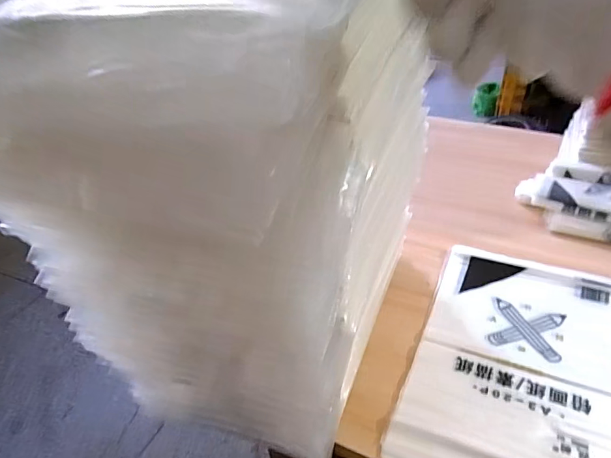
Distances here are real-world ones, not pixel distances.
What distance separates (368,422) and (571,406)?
0.307 meters

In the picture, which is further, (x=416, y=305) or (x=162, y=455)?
(x=162, y=455)

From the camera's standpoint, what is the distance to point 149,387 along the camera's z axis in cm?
62.7

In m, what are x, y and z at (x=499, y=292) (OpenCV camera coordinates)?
(0.386, 0.126, 0.809)

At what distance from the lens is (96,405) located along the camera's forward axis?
67.88 inches

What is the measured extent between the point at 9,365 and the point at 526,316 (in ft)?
7.129

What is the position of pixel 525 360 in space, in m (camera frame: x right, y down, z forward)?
(0.371, 0.221, 0.676)

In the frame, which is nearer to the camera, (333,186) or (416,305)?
(333,186)

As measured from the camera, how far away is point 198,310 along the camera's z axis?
0.403 m

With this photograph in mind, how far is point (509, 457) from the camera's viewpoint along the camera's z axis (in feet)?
1.808

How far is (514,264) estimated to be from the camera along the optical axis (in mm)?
864

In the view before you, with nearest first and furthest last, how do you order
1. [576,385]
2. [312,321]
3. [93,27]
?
1. [93,27]
2. [312,321]
3. [576,385]

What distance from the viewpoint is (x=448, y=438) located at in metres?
0.583

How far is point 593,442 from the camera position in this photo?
55.0 cm

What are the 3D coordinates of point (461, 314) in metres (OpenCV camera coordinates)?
(0.296, 0.162, 0.770)

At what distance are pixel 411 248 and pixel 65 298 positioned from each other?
69.9 cm

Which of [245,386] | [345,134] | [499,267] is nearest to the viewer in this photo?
[345,134]

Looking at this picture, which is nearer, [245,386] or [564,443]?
[245,386]

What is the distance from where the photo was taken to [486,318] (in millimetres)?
757

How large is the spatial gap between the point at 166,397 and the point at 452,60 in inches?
24.08

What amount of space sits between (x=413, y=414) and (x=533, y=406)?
0.182 metres

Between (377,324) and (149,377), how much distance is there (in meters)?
0.385

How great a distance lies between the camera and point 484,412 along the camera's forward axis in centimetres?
60.6
